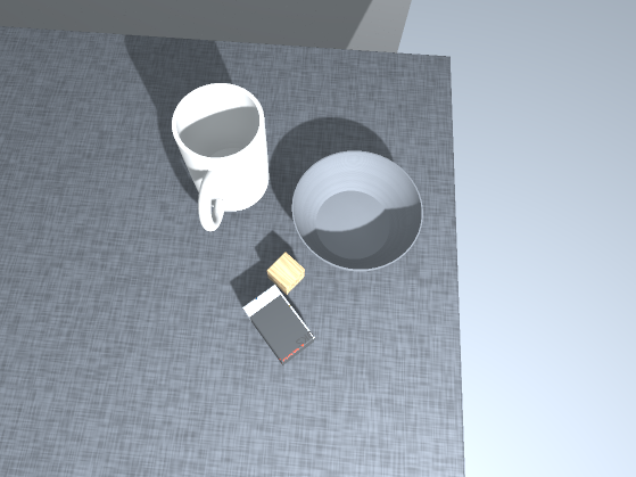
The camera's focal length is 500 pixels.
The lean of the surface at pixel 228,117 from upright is 0°.
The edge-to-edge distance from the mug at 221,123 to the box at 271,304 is 6.7 centimeters.
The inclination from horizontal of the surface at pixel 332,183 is 53°.
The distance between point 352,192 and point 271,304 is 13.5 centimeters.
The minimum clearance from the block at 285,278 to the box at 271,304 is 0.4 centimeters.
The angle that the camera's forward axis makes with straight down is 20°.
